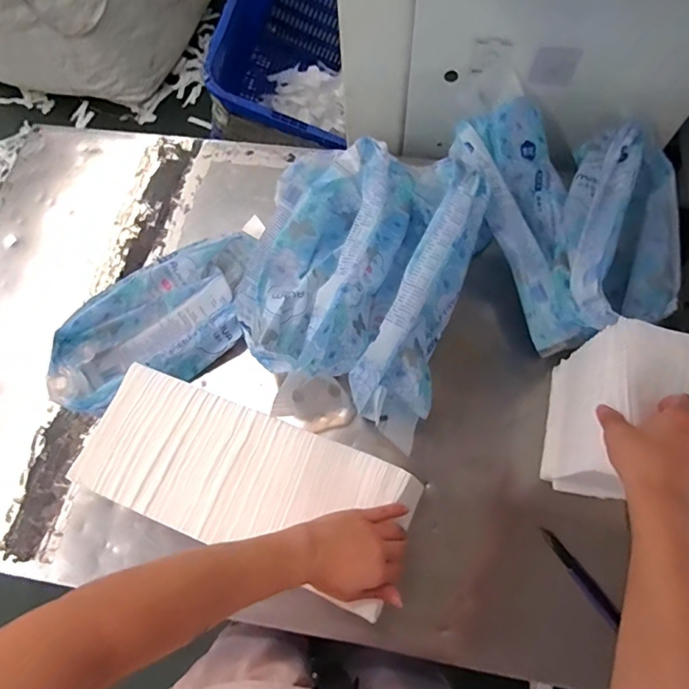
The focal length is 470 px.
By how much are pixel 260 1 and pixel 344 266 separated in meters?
1.612

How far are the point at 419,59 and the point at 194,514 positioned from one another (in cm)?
66.4

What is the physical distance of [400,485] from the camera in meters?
0.531

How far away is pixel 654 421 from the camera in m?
0.393

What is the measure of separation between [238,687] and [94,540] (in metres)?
0.275

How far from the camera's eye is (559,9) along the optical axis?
585 millimetres

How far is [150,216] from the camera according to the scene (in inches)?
31.01

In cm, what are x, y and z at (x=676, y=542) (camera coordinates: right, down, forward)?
(22.3, 13.3, 31.7)

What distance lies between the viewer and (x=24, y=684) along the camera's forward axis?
26.1 cm

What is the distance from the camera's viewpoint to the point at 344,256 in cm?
57.6

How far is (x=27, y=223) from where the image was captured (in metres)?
0.807

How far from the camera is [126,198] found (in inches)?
31.77

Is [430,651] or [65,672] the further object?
[430,651]

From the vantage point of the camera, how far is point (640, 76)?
2.021 feet

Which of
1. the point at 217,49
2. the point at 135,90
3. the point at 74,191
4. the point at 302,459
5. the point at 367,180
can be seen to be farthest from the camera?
the point at 135,90

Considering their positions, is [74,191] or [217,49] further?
[217,49]

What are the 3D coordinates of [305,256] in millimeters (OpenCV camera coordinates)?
(-56, -127, 685)

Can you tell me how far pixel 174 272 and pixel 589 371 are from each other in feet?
1.834

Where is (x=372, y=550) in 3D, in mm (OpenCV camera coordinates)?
(27, 201, 463)

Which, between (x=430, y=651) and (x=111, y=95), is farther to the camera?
(x=111, y=95)

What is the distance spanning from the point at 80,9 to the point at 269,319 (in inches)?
64.43

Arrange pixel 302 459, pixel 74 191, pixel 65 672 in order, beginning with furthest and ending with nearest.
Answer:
1. pixel 74 191
2. pixel 302 459
3. pixel 65 672

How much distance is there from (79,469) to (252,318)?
0.906 ft
